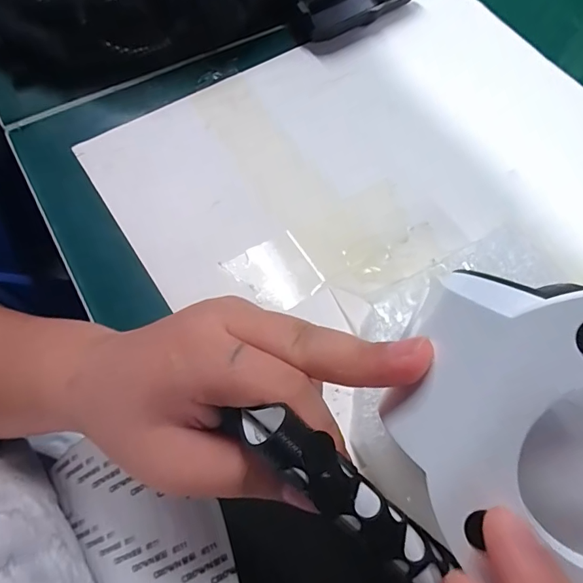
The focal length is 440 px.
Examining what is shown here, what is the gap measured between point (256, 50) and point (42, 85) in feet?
0.527

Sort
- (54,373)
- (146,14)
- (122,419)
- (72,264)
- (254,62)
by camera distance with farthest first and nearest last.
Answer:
(254,62) → (146,14) → (72,264) → (54,373) → (122,419)

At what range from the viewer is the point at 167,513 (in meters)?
0.214

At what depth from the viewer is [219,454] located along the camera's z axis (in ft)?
0.504

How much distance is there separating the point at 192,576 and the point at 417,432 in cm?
14.1

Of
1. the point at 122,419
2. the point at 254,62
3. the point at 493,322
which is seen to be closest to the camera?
the point at 493,322

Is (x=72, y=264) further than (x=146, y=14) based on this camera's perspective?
No

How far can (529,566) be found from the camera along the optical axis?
10.2 cm

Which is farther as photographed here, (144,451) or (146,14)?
(146,14)

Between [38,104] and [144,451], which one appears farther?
[38,104]

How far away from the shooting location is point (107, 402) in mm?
159

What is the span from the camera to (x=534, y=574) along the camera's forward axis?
100mm

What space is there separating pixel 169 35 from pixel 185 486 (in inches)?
12.00

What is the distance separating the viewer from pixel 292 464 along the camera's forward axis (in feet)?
0.397

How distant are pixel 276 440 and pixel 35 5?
355mm

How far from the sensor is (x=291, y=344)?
0.474ft

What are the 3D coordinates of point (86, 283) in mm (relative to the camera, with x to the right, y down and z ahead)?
(-121, -5, 260)

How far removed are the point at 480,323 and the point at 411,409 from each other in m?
0.032

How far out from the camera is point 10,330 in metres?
0.232

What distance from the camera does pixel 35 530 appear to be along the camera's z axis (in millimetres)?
209

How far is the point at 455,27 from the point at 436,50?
0.026m

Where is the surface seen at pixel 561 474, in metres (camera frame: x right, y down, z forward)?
(0.077, 0.052, 0.128)

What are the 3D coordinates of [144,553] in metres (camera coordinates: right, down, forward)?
(-0.069, 0.123, 0.213)
